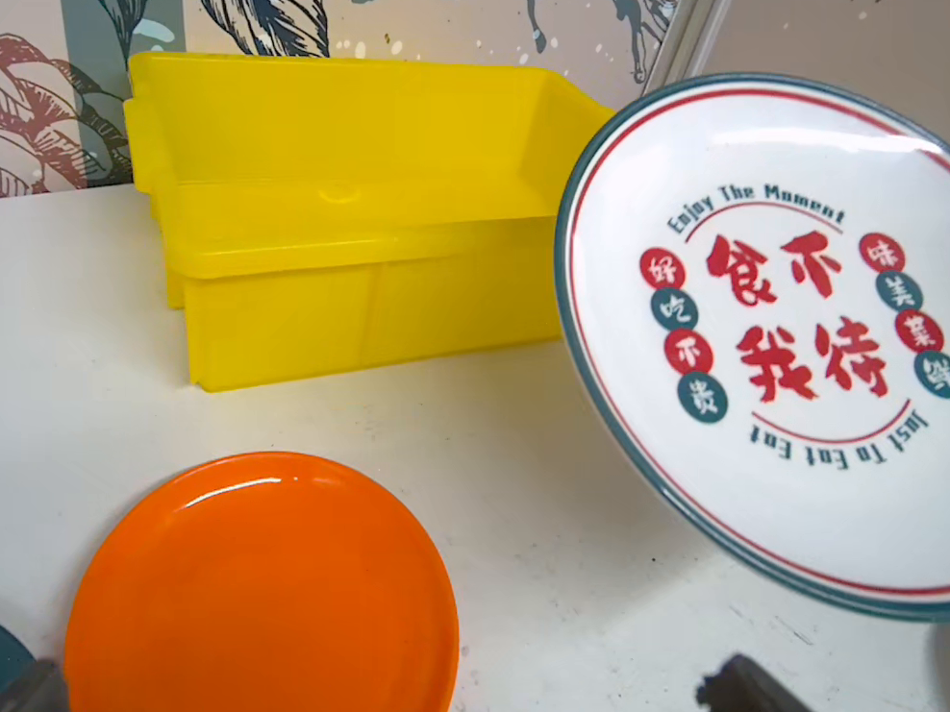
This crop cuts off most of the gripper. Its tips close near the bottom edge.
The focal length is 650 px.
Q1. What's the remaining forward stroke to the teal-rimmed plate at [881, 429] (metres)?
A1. The teal-rimmed plate at [881, 429]: 0.125 metres.

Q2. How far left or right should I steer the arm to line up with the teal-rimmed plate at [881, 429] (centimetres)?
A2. Maybe 17.5 centimetres to the right.

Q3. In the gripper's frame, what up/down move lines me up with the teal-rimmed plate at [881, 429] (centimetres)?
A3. It's 4.8 centimetres down in the gripper's frame.

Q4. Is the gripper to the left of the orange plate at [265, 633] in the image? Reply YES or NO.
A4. NO

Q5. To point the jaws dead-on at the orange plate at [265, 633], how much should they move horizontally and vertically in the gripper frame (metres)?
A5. Go 0.049 metres to the left and 0.140 metres down.

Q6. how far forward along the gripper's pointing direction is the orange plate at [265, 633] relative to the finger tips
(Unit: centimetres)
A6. Around 12.0 centimetres to go.

